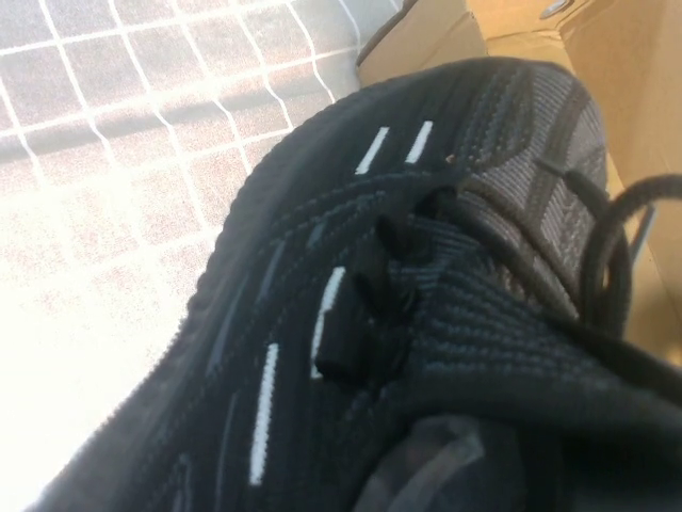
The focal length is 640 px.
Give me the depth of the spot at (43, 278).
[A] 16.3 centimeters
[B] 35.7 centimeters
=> B
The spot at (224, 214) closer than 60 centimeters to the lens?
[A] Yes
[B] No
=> A
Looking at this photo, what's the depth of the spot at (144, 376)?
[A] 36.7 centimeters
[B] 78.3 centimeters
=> A
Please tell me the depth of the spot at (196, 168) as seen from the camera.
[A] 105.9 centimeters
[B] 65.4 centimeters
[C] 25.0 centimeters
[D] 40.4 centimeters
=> D
